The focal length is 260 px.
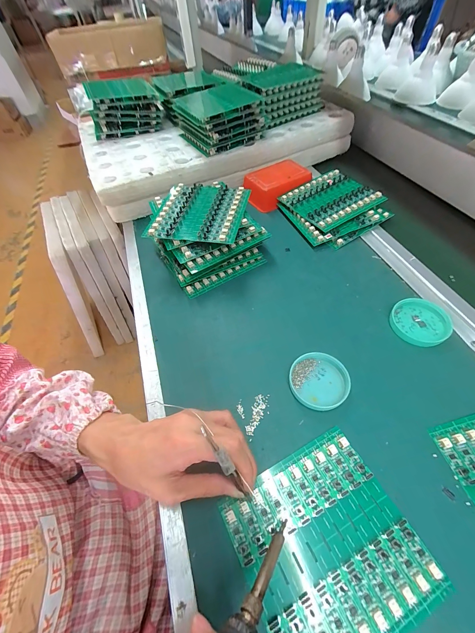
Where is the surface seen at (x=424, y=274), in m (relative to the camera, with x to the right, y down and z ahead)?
(0.277, -0.062, 0.388)

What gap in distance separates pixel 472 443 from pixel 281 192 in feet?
1.536

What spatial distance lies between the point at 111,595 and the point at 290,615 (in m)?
0.206

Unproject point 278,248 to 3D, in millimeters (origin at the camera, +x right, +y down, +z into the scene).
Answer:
(71, -117, 450)

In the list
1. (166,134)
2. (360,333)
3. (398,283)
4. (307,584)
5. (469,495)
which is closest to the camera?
(307,584)

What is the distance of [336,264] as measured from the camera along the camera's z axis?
0.415 meters

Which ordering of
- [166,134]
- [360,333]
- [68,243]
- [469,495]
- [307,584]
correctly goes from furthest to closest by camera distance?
[68,243] > [166,134] > [360,333] > [469,495] > [307,584]

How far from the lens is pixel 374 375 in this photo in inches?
11.99

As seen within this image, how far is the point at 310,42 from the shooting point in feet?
4.027

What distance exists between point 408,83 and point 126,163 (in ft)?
2.869

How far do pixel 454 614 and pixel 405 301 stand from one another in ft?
0.967

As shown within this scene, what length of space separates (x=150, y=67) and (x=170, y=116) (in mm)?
747

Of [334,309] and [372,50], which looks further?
[372,50]

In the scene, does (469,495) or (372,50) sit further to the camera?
(372,50)

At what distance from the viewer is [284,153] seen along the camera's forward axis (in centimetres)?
55.9

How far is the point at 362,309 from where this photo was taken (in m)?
0.360

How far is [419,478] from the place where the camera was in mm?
243

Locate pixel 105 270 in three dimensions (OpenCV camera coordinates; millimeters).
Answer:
(-465, -161, 923)

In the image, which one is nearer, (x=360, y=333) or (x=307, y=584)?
(x=307, y=584)

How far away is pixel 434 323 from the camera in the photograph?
0.338 meters

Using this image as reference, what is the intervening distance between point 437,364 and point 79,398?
39.6cm

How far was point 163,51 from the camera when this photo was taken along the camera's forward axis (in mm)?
1094

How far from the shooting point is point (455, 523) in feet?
0.735
